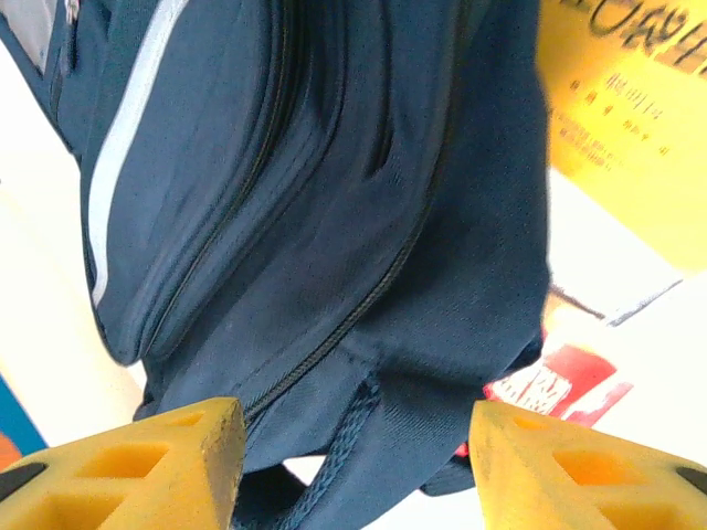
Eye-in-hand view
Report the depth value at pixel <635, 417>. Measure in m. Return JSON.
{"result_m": 0.230}

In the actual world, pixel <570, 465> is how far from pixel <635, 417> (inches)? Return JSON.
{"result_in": 8.0}

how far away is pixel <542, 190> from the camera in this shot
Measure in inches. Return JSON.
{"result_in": 5.5}

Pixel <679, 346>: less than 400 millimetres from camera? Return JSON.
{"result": true}

